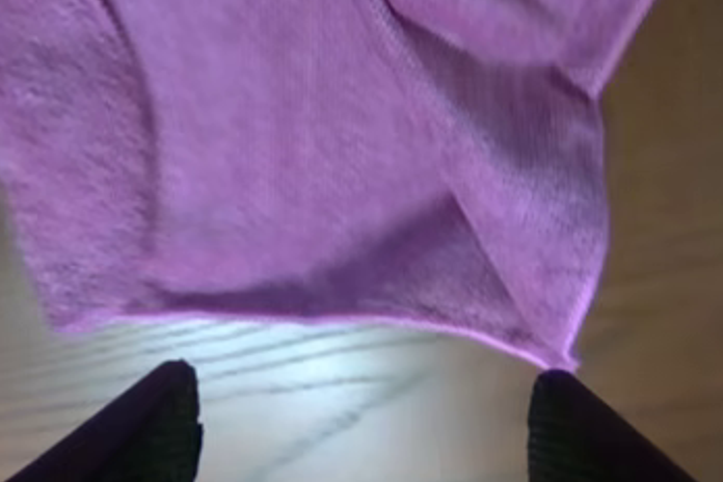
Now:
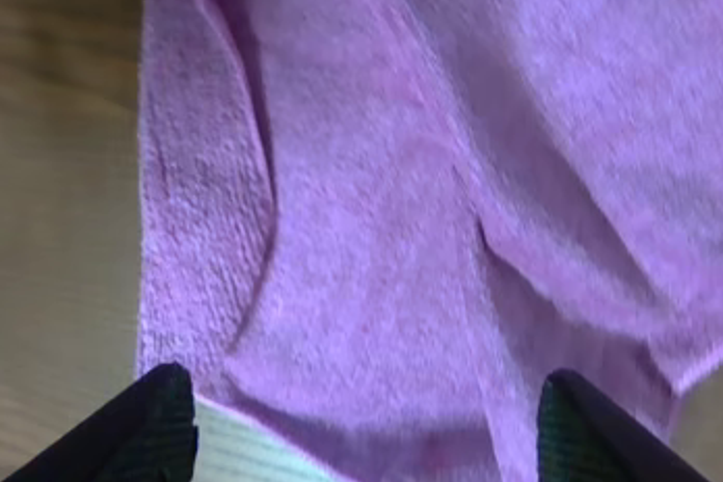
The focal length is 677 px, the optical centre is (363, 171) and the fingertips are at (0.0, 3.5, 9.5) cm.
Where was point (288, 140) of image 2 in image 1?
out of view
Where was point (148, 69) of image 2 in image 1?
out of view
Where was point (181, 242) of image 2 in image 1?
[46, 144]
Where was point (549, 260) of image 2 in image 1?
[457, 5]
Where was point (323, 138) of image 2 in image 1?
out of view
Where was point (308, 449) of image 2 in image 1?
[268, 313]
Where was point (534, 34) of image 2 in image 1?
out of view
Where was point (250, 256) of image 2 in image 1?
[133, 133]
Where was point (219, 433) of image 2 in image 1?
[163, 348]
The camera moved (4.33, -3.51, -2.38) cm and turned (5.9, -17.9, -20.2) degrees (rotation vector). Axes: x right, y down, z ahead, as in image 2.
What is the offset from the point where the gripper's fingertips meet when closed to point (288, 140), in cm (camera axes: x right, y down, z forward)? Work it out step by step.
Same point in image 1: out of view, so can't triangulate
Depth by eye ≈ 25.6 cm
Right of the camera = (x − centre x) × depth ÷ focal length = (288 − 363) × 25.6 ÷ 677 = -2.8 cm
Down from the camera = (y − centre y) × depth ÷ focal length = (140 − 171) × 25.6 ÷ 677 = -1.2 cm
From the fingertips = (right, down, depth) − fingertips = (-2.8, -1.2, 25.6) − (0.0, 3.5, 9.5) = (-2.8, -4.7, 16.1) cm
Between the fingers? no
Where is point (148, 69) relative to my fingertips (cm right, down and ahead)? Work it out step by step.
Same point in image 1: out of view, so can't triangulate
Depth by eye ≈ 25.6 cm
Right of the camera = (x − centre x) × depth ÷ focal length = (148 − 363) × 25.6 ÷ 677 = -8.1 cm
Down from the camera = (y − centre y) × depth ÷ focal length = (69 − 171) × 25.6 ÷ 677 = -3.9 cm
From the fingertips = (right, down, depth) − fingertips = (-8.1, -3.9, 25.6) − (0.0, 3.5, 9.5) = (-8.1, -7.4, 16.1) cm
Between the fingers? no
